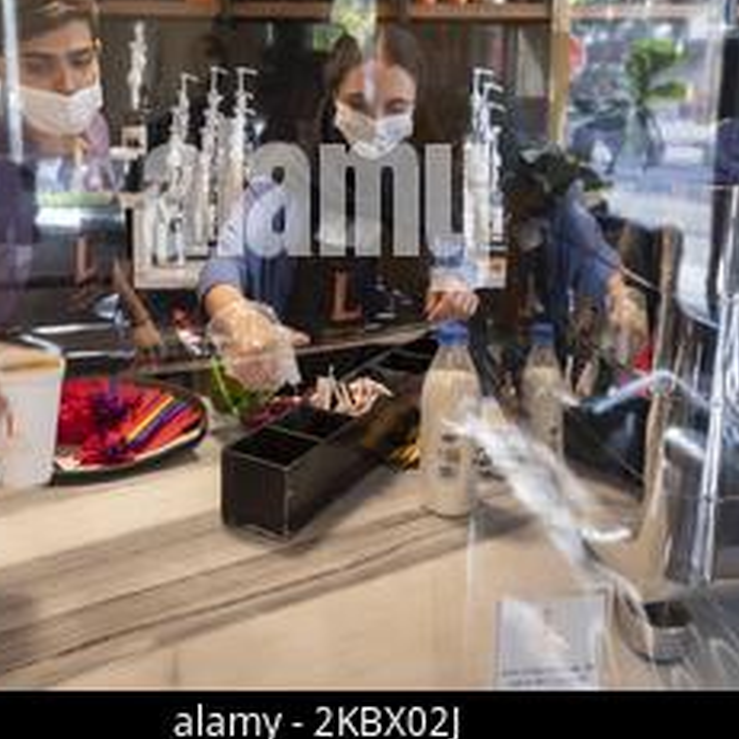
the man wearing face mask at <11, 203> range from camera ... 2.1 m.
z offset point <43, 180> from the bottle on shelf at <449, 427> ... 0.9 m.
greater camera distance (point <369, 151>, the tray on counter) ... Point <369, 151>.
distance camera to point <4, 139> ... 2.2 m.
